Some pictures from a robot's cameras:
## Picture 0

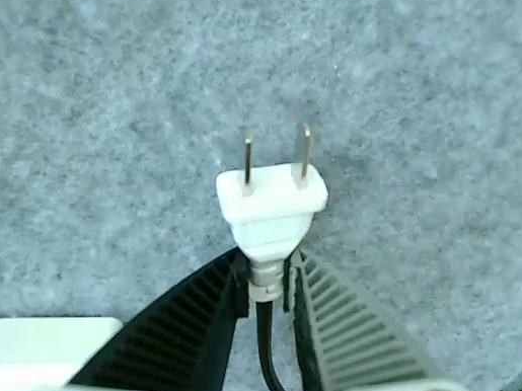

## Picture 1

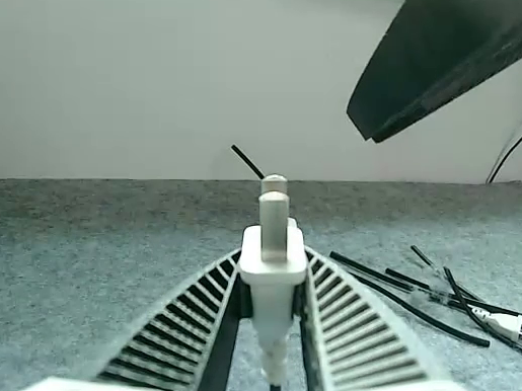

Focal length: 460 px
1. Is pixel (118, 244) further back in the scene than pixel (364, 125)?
Yes
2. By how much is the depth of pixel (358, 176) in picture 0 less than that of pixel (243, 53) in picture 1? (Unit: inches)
12.5 in
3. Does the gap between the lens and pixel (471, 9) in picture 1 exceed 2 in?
Yes
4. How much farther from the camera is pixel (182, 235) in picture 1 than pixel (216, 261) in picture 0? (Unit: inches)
11.5 in
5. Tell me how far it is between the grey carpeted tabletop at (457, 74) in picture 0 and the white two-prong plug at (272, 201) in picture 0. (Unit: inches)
2.3 in
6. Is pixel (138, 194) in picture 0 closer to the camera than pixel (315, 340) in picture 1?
No
